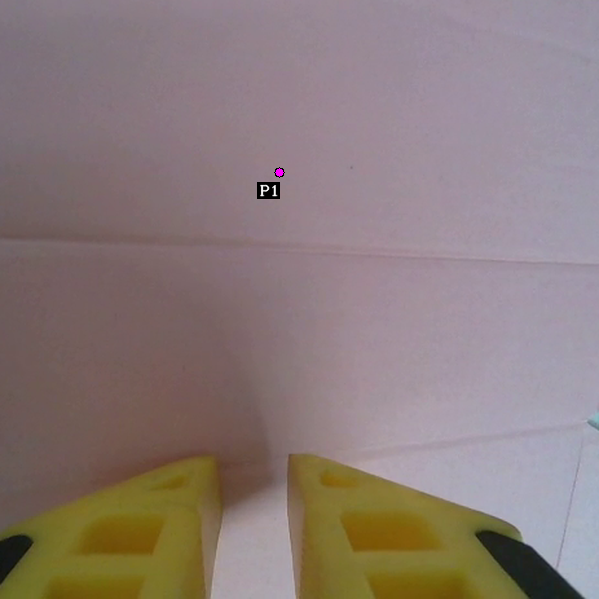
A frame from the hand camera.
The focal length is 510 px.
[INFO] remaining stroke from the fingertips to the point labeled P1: 0.018 m.
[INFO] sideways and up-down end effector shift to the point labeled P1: Right by 0.005 m, then up by 0.052 m.
